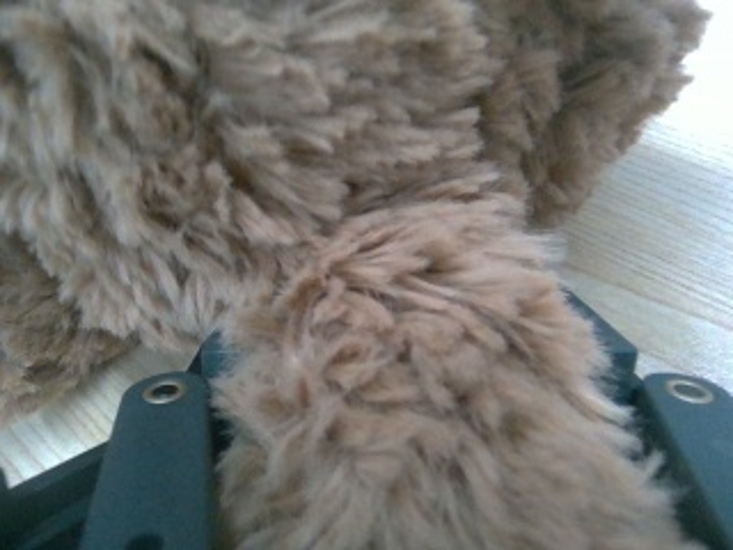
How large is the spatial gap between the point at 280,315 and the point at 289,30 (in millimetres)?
39

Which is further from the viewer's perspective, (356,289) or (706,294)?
(706,294)

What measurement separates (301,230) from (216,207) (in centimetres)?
1.3

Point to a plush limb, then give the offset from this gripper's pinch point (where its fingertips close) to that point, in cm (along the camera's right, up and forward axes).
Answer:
(406, 379), offset (0.0, -0.7, -5.0)

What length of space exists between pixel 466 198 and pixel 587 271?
5.2cm

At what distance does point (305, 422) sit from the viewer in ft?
0.200

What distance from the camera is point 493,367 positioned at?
64mm

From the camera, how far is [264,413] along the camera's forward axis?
0.063m

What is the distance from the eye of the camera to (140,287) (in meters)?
0.081

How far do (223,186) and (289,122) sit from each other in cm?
1.3

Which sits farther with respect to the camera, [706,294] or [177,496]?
[706,294]

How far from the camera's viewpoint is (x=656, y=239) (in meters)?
0.117

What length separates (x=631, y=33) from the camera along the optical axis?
3.11 inches

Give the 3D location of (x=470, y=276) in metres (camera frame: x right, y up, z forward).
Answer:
(0.015, 0.000, 0.070)

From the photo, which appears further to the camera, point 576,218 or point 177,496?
point 576,218

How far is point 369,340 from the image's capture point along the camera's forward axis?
66 millimetres

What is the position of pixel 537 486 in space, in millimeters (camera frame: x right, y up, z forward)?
(19, -24, 56)

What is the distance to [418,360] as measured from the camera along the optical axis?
63mm
